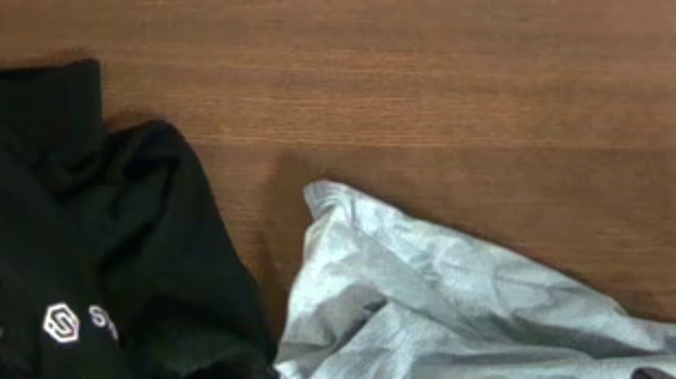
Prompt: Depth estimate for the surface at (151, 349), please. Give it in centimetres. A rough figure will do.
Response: 40 centimeters

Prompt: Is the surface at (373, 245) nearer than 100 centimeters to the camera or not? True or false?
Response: true

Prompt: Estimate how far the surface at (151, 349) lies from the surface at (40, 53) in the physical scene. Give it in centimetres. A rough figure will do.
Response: 23 centimeters

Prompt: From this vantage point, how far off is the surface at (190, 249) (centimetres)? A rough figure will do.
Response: 43 centimeters

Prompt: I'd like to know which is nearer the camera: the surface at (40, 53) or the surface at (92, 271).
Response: the surface at (92, 271)

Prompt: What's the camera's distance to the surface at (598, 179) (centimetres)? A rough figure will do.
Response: 46 centimeters

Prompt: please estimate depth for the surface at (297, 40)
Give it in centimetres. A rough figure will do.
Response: 49 centimeters

